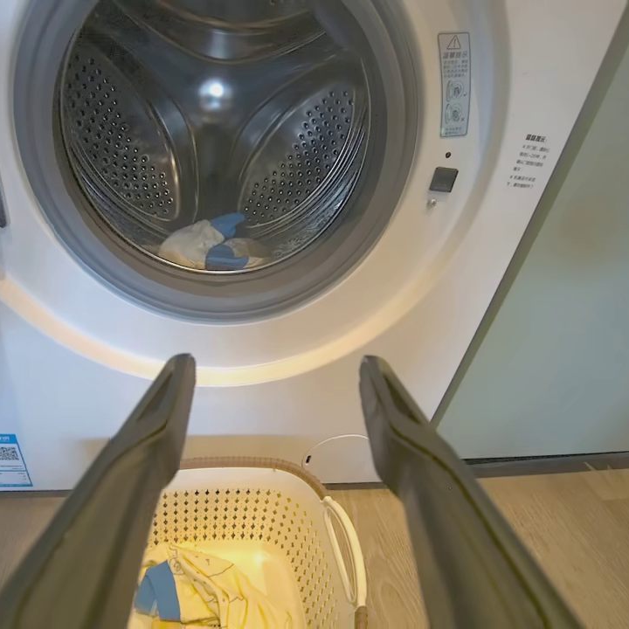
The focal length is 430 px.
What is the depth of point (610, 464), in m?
0.766
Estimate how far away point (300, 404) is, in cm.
51.0
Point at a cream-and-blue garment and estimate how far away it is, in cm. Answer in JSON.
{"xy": [197, 592], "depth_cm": 43.7}
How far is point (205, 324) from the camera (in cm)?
44.9
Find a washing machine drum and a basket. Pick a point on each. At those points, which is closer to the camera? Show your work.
Washing machine drum: at (221, 110), depth ≈ 38.7 cm
Basket: at (245, 508), depth ≈ 51.8 cm
Comparison: 38.7 < 51.8
Closer to the camera: washing machine drum
